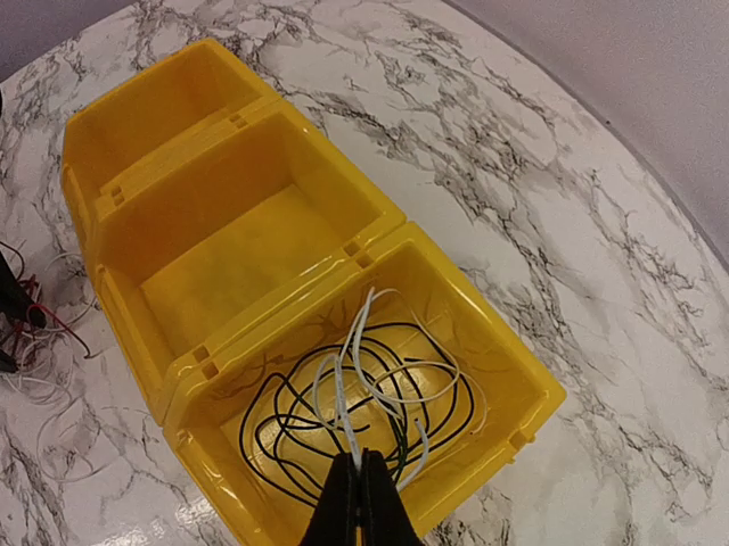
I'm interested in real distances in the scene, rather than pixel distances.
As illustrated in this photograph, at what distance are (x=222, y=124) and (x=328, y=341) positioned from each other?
15.2 centimetres

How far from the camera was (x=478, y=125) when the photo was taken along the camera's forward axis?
1.100 feet

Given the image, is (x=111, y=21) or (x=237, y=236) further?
(x=111, y=21)

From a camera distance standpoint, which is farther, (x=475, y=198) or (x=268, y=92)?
(x=475, y=198)

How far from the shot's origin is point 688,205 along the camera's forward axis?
30.9cm

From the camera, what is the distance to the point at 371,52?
1.248ft

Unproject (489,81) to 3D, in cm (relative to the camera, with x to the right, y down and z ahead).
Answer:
(14.1, -19.9, 36.5)

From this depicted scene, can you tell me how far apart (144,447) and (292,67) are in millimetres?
371

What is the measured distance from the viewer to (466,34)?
0.405 metres

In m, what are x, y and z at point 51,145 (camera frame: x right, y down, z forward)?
(-0.341, -0.141, 0.335)

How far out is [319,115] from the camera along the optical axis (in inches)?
13.27

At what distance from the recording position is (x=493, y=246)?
0.282m

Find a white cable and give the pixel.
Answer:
(343,399)

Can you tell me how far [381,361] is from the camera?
243 mm

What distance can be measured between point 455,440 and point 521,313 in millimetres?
101

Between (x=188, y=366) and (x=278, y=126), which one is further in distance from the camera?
(x=278, y=126)

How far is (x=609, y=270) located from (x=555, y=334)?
0.271 feet

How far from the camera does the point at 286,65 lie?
1.219ft
